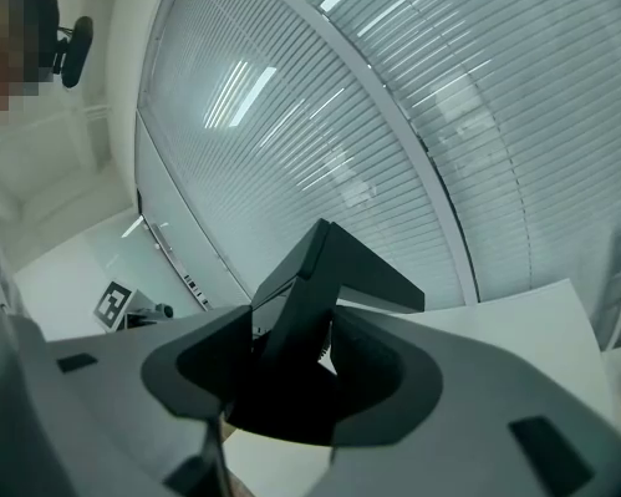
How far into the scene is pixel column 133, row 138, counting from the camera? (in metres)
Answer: 1.001 m
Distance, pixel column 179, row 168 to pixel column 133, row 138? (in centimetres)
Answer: 84.7 cm
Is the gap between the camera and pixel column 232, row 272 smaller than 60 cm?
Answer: No
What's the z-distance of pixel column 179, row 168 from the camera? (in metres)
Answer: 0.854 m
